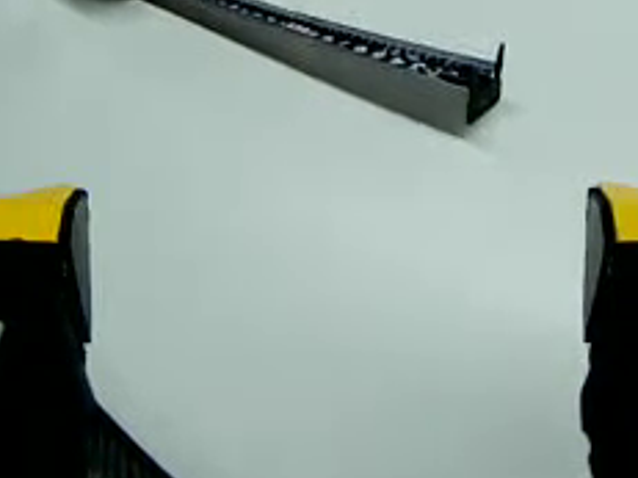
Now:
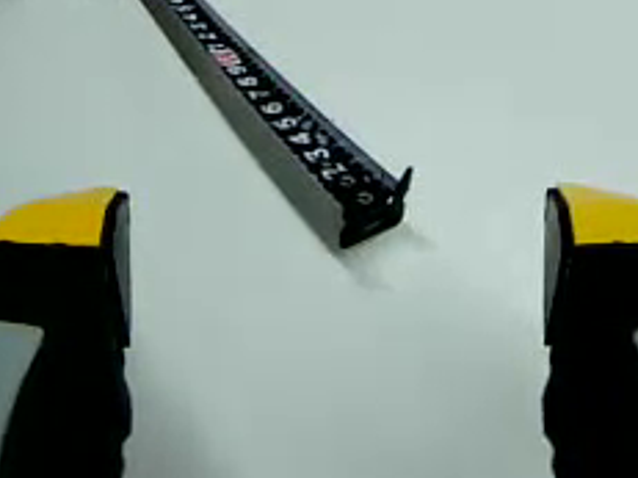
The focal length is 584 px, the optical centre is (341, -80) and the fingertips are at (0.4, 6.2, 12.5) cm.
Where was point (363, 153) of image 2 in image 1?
[455, 53]
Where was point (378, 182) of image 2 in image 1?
[473, 68]
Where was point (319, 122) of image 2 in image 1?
[405, 47]
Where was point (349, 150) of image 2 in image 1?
[441, 56]
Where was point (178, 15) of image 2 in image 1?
[234, 15]
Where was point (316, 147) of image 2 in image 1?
[411, 64]
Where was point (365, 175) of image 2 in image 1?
[460, 66]
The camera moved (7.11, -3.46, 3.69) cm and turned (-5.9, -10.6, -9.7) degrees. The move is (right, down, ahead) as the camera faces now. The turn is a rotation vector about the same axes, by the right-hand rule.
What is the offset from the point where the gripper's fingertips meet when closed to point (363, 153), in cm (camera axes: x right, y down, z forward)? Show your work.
Same point in image 1: (455, 53)
Lens distortion: large, but it has little effect on this depth
Corrected for the turn = (455, 53) rotated by (5.9, 10.6, 9.7) degrees = (548, 23)
Parallax in x = 548 - 363 = 185 px
Pixels from centre = 548 - 341 = 207 px
Depth = (focal length × move right - pixels from centre × move ahead) / parallax = (584 × 7.11 - 207 × 3.69) / 185 = (4152.24 - 763.83) / 185 = 3388.41 / 185 = 18.3 cm
Right of the camera ≈ 0.7 cm
Down from the camera ≈ 7.7 cm
From the fingertips = (right, down, depth) - fingertips = (0.7, 7.7, 18.3) - (0.4, 6.2, 12.5) = (0.3, 1.5, 5.8) cm
Between the fingers? no
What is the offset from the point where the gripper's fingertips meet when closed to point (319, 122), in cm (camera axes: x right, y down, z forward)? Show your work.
Same point in image 1: (405, 47)
Lens distortion: small
Corrected for the turn = (405, 47) rotated by (5.9, 10.6, 9.7) degrees = (497, 7)
Parallax in x = 497 - 319 = 178 px
Pixels from centre = 497 - 341 = 156 px
Depth = (focal length × move right - pixels from centre × move ahead) / parallax = (584 × 7.11 - 156 × 3.69) / 178 = (4152.24 - 575.64) / 178 = 3576.6 / 178 = 20.1 cm
Right of the camera ≈ -0.8 cm
Down from the camera ≈ 7.3 cm
From the fingertips = (right, down, depth) - fingertips = (-0.8, 7.3, 20.1) - (0.4, 6.2, 12.5) = (-1.2, 1.1, 7.6) cm
Between the fingers? no
